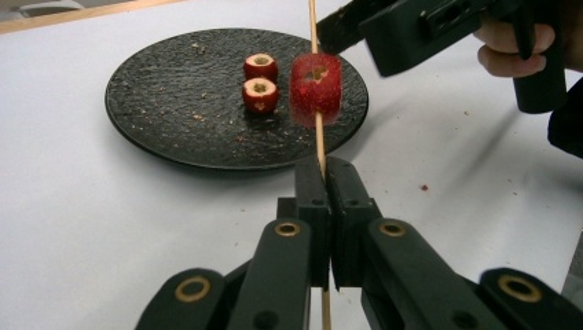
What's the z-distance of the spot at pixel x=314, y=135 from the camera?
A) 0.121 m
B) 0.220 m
B

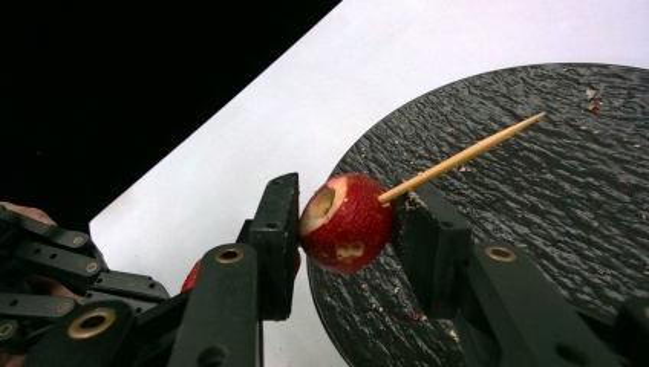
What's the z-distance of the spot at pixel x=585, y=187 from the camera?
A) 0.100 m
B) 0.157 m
B

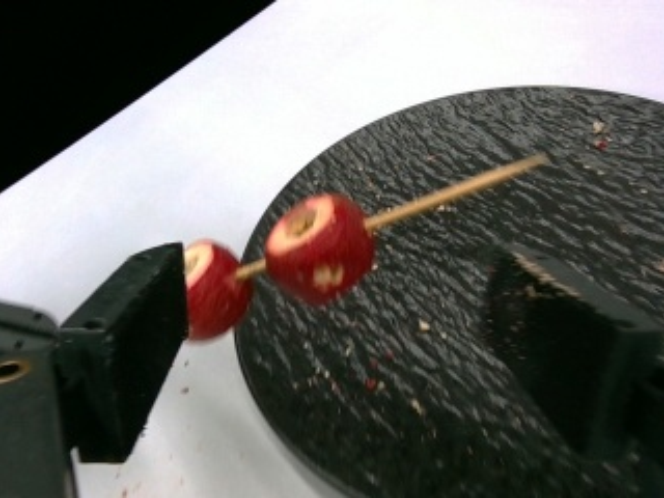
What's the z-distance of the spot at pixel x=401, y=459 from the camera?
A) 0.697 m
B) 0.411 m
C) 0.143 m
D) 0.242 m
C

